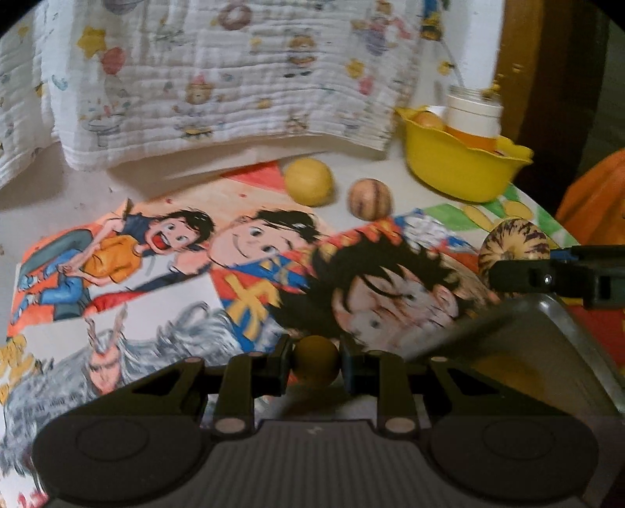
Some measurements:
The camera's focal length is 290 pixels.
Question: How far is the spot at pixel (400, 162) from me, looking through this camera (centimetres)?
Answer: about 45.7 cm

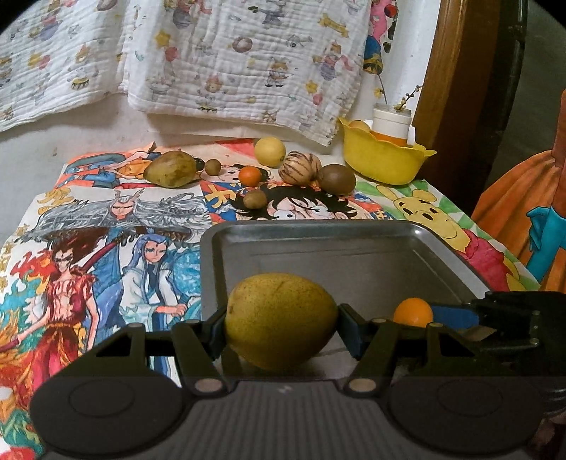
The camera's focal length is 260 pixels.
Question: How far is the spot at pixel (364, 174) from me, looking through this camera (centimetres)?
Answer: about 51.5 cm

